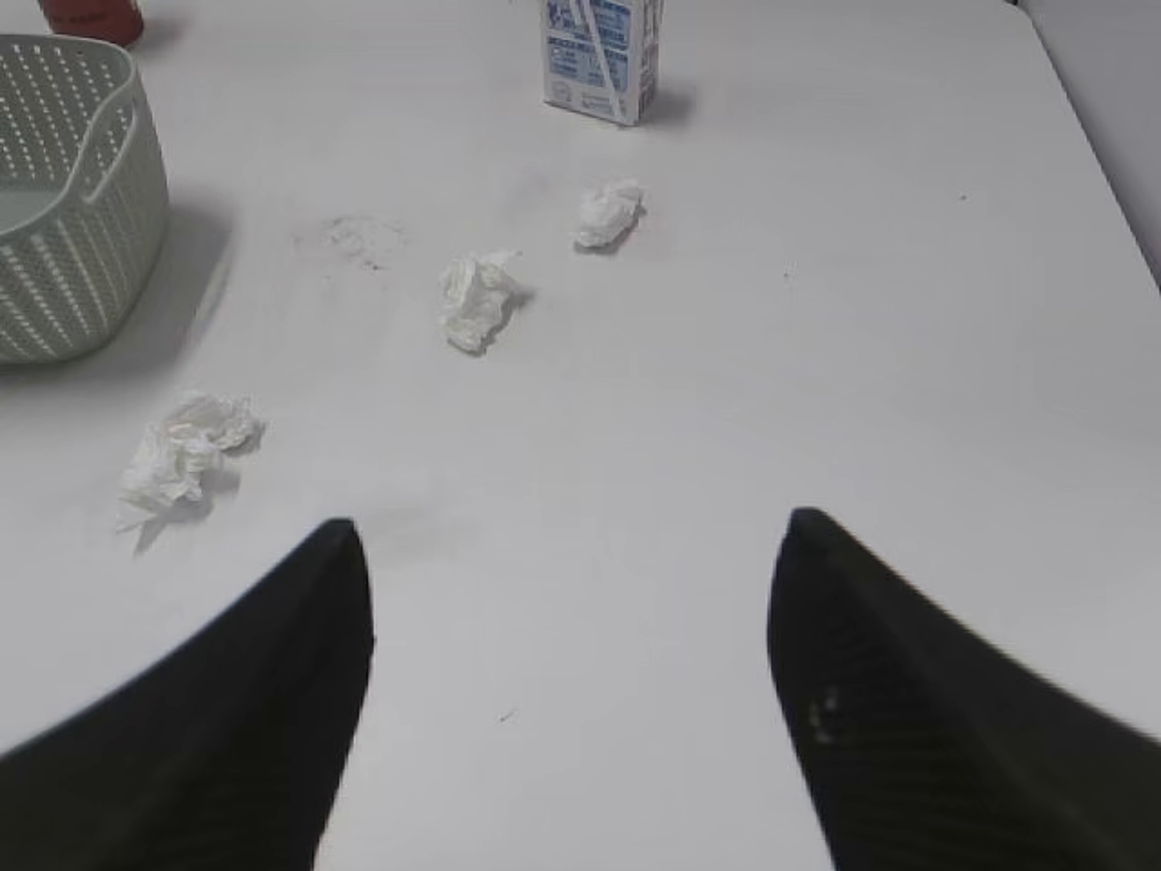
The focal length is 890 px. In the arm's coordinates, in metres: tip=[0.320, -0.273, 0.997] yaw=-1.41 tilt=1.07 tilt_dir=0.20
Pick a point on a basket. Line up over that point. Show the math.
Basket: at (82, 173)
Where the gripper would land: (614, 868)
Error right in the picture: about -0.201 m
Error up in the picture: about 0.241 m
Picture right, in the arm's axes = (cos(yaw), sin(yaw)) = (cos(-1.41), sin(-1.41)) = (0.160, -0.987)
Picture up, in the arm's axes = (-sin(yaw), cos(yaw)) = (0.987, 0.160)
Move = error right * picture right + error up * picture up = -0.201 * (0.160, -0.987) + 0.241 * (0.987, 0.160) = (0.206, 0.237) m
New position = tip + move = (0.320, -0.273) + (0.206, 0.237) = (0.526, -0.036) m
Distance to move = sqrt(0.206^2 + 0.237^2) = 0.314 m
Lined up before the move (within 0.02 m)? 0.314 >= 0.02, so no
